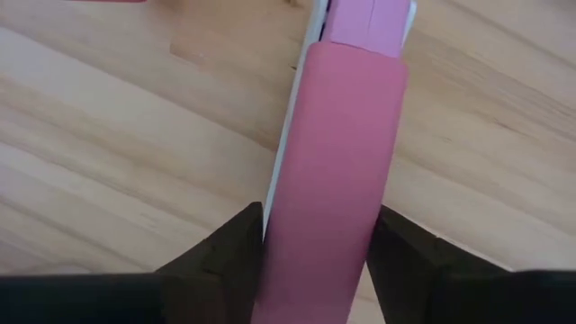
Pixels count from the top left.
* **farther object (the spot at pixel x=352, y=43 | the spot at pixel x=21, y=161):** The spot at pixel x=21, y=161.
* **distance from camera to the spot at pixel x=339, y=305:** 9.0 centimeters.
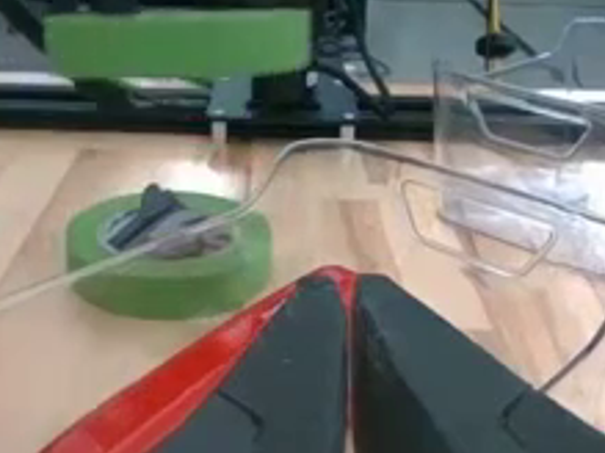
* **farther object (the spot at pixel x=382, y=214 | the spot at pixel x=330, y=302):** The spot at pixel x=382, y=214.
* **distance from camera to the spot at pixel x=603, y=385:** 44.5 centimeters.
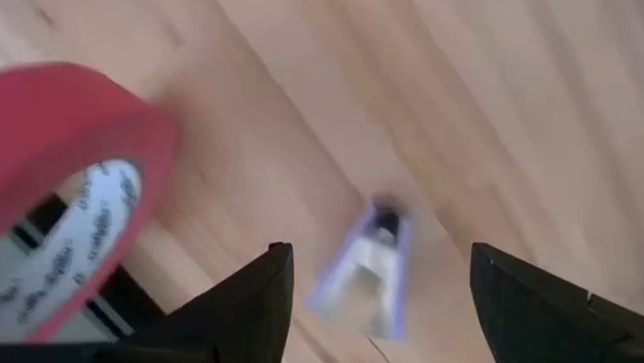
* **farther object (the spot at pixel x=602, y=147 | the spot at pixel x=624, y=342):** The spot at pixel x=602, y=147.
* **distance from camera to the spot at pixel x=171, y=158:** 17.6 centimeters.
